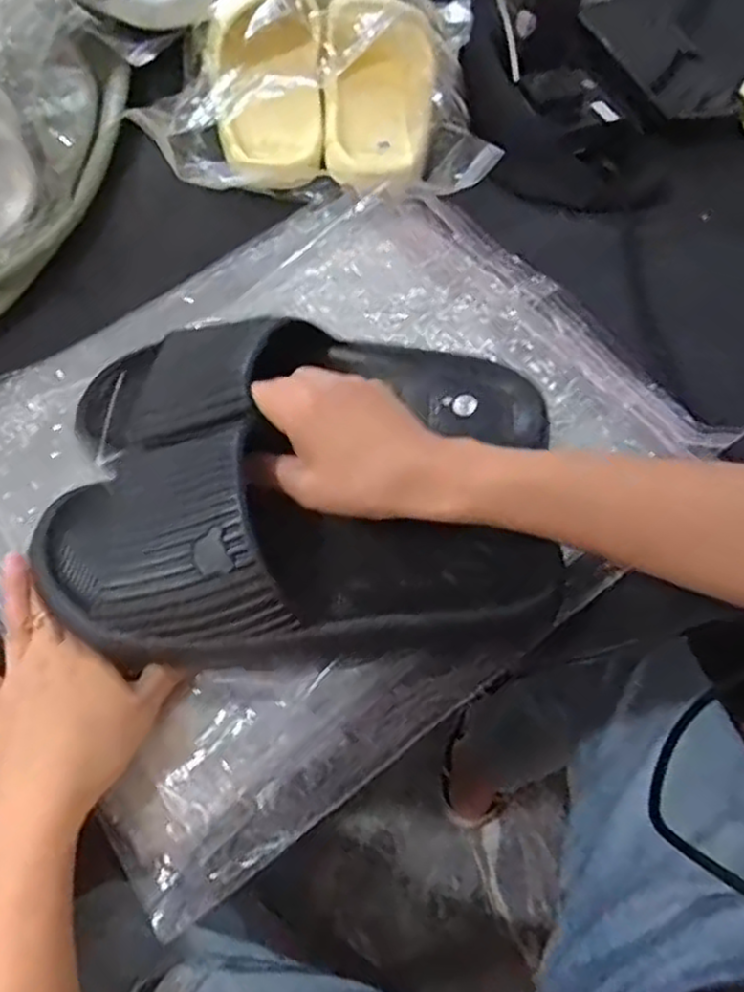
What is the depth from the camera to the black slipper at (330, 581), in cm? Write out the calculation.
Edge pixels: (39, 591), (559, 552)
Real size parallel to the image plane ≈ 25.9 cm
Apparent size = √((559 - 39)² + (591 - 552)²) = 521 px
Focal length ≈ 750 px
Depth = focal length · real size / apparent size = 750 · 25.9 / 521 = 37.3 cm
